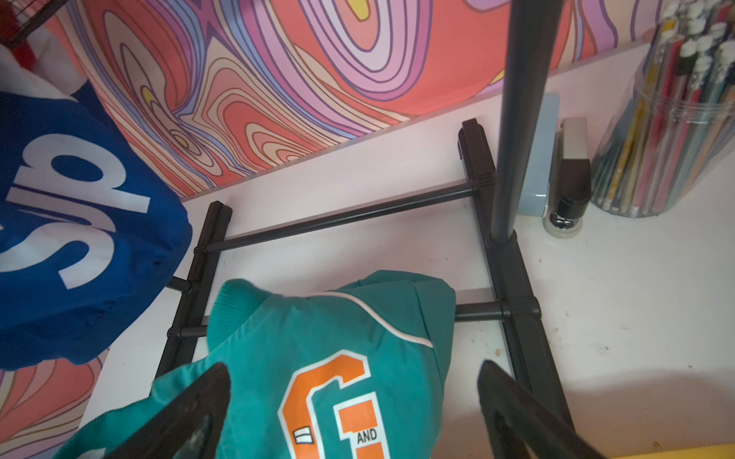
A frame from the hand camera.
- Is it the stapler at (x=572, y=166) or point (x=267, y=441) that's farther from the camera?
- the stapler at (x=572, y=166)
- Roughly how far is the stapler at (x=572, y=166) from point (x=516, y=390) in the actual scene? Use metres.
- 0.319 metres
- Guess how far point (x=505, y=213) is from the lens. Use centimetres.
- 25.8 centimetres
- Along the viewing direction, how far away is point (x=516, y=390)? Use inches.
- 3.1 inches
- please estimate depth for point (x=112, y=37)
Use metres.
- 0.434 metres
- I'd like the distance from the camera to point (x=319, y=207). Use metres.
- 0.513 metres
